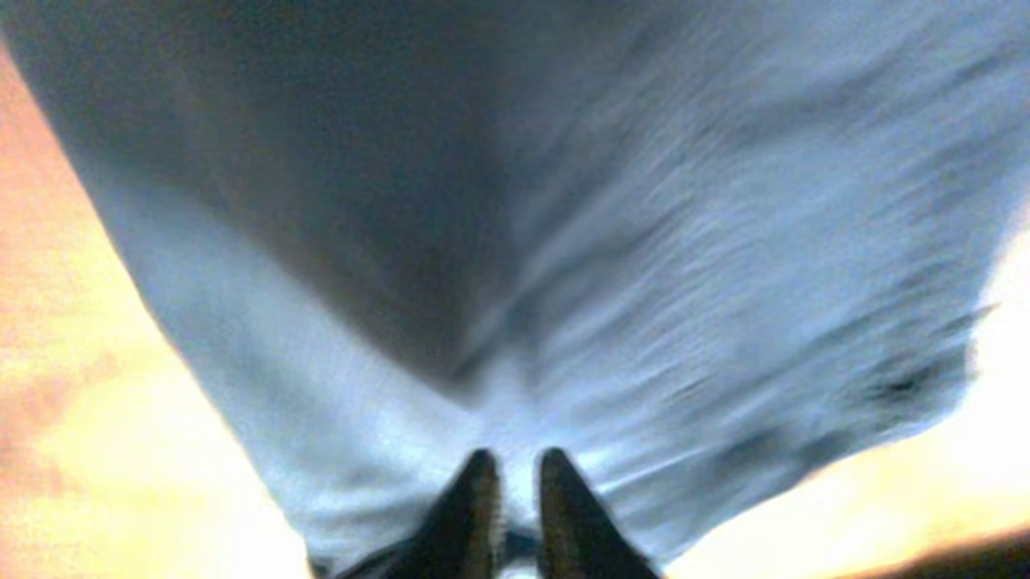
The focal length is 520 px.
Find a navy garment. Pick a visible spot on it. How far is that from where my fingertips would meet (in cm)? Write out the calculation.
Where the fingertips would meet: at (513, 475), depth: about 9.5 cm
Navy garment: at (596, 227), depth: about 14.0 cm
Ahead = object depth - fingertip depth = 14.0 - 9.5 = 4.5 cm
Right of the fingertips: about 2.2 cm
Down from the fingertips: about -5.1 cm
Straight-line distance = sqrt(ahead^2 + right^2 + down^2) = sqrt(4.5^2 + 2.2^2 + (-5.1)^2) = 7.1 cm
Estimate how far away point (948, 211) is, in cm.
16.2
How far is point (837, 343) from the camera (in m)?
0.182
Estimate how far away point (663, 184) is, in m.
0.137
